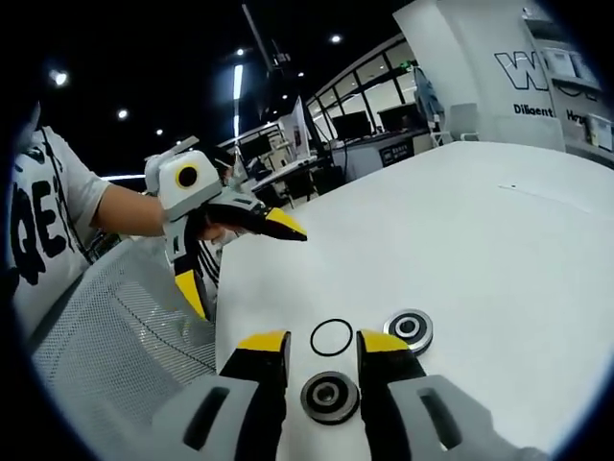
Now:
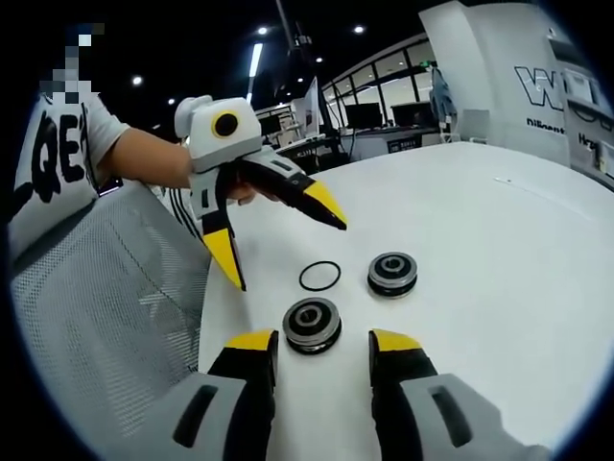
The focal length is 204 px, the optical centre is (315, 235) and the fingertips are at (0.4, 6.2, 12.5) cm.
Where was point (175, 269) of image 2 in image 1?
[184, 323]
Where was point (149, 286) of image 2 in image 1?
[161, 345]
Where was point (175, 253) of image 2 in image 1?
[180, 304]
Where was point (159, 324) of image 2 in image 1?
[179, 380]
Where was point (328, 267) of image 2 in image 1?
[339, 325]
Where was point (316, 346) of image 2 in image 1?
[335, 420]
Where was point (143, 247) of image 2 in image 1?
[147, 306]
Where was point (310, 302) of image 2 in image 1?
[325, 377]
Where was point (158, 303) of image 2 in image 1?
[174, 361]
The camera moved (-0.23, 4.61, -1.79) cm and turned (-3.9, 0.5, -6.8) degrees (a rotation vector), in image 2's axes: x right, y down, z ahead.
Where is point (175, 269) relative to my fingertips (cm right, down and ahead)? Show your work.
In image 1: (184, 323)
Lens distortion: too large to triangulate
Depth ≈ 22.3 cm
Right of the camera ≈ -18.9 cm
Down from the camera ≈ 4.5 cm
Offset = (right, down, depth) - fingertips = (-18.9, 4.5, 22.3) - (0.4, 6.2, 12.5) = (-19.3, -1.7, 9.8) cm
Between the fingers? no
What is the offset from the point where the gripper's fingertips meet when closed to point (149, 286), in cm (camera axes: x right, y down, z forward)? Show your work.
In image 1: (161, 345)
Lens distortion: too large to triangulate
Depth ≈ 16.5 cm
Right of the camera ≈ -18.6 cm
Down from the camera ≈ 5.7 cm
Offset = (right, down, depth) - fingertips = (-18.6, 5.7, 16.5) - (0.4, 6.2, 12.5) = (-19.0, -0.5, 4.0) cm
Between the fingers? no
